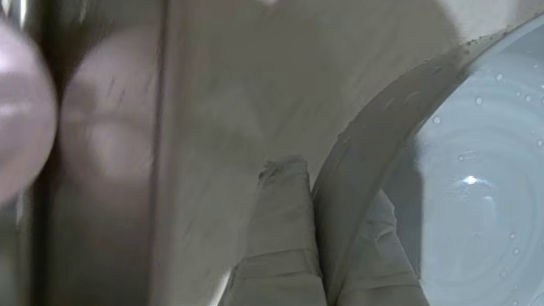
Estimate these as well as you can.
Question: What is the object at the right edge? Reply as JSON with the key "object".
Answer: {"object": "bowl"}

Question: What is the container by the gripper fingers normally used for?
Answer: It is normally used for holding food or liquid.

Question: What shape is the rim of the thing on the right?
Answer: Round, a curved arc

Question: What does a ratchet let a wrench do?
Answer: It lets the wrench turn a fastener one way and swing back freely without being lifted off.

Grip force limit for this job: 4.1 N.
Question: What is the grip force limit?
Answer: The grip force limit is 4.1 N.

Question: Checking: how far is the surface at 240,0 from my camera right now?
Answer: About 19.6 centimeters

